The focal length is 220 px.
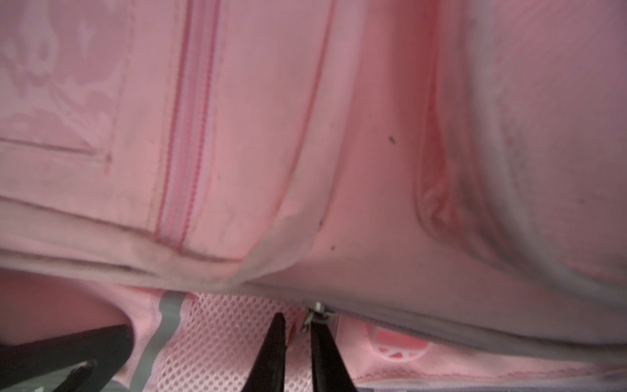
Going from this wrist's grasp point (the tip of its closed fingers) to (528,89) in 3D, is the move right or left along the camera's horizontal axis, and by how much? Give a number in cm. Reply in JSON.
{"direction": "right", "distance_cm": 5.1}

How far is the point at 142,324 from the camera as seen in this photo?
109mm

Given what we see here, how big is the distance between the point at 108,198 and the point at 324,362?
7.8 centimetres

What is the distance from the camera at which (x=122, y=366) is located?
10.6cm

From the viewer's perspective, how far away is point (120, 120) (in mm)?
60

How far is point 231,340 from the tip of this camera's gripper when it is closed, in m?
0.040

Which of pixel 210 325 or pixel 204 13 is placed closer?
pixel 204 13

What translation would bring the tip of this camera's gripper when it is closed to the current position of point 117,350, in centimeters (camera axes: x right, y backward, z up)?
(-8.4, -0.7, -1.6)

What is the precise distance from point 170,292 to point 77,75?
0.284 feet

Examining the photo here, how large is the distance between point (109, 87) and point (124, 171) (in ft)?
0.071

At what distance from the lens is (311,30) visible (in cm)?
5.1

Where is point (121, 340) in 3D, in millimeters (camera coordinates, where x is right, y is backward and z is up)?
(-84, -103, -63)

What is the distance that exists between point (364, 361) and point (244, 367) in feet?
0.189

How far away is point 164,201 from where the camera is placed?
6.1 cm

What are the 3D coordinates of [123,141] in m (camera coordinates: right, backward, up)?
(-0.049, -0.061, 0.014)

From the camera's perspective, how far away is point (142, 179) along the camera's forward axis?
0.200ft

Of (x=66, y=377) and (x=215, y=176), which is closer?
(x=215, y=176)

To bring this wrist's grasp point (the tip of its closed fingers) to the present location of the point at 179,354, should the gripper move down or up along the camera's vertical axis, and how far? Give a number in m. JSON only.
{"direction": "down", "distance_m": 0.022}

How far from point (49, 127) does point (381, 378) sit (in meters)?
0.153

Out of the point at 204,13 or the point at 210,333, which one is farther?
the point at 210,333

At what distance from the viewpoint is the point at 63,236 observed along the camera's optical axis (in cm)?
6.3

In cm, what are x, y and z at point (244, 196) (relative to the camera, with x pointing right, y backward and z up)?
(-1.6, -6.2, 0.0)

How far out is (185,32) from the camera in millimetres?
54

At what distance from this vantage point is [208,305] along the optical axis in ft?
0.351
